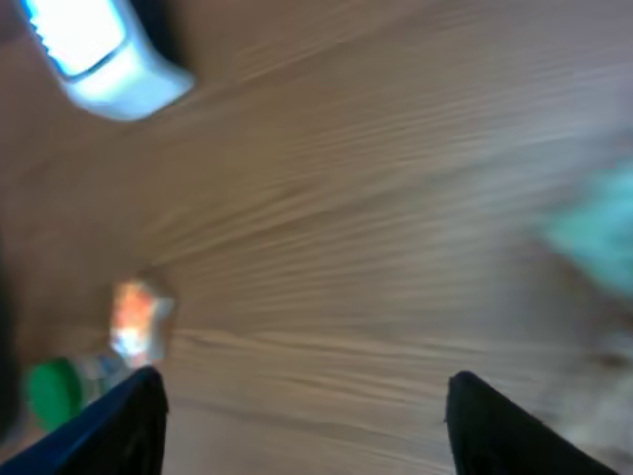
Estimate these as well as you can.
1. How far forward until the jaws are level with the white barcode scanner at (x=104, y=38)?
30.0 cm
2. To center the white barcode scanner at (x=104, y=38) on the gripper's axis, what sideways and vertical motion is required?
17.1 cm left, 7.3 cm up
